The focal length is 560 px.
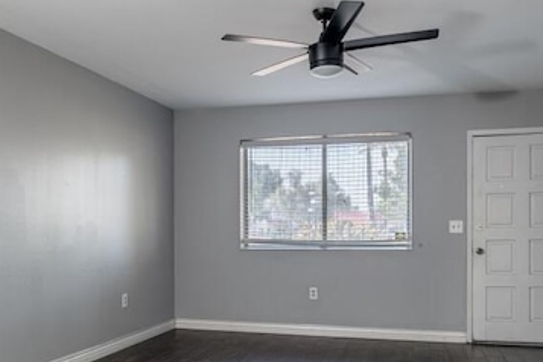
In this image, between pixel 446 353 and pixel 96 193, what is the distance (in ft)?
11.2

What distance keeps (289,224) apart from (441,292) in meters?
1.71

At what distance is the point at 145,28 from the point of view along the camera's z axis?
3887mm

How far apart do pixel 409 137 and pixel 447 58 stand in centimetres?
133

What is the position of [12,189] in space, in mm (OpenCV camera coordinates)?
(-1790, 61, 3879)

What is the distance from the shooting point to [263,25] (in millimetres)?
3827

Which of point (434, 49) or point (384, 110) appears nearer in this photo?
point (434, 49)

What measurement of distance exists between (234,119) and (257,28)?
8.04 feet

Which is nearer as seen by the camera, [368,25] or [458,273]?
[368,25]

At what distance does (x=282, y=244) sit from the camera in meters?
6.05

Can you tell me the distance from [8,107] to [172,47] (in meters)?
1.24

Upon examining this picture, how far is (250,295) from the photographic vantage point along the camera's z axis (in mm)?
6059

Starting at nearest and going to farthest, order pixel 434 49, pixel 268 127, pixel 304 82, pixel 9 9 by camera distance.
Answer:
pixel 9 9
pixel 434 49
pixel 304 82
pixel 268 127

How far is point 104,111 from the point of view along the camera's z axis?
506cm

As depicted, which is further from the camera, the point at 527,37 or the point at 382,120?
the point at 382,120

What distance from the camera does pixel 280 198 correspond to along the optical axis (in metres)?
6.12

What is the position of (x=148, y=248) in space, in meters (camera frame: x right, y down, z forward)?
(-1.26, 0.70, 5.70)

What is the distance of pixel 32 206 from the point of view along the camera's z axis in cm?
407

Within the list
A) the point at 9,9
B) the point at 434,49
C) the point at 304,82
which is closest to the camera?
the point at 9,9

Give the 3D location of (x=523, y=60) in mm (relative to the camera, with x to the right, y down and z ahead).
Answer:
(1992, -943, 4613)

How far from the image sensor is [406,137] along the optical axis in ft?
19.0

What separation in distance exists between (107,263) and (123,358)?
85 centimetres

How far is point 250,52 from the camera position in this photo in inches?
173
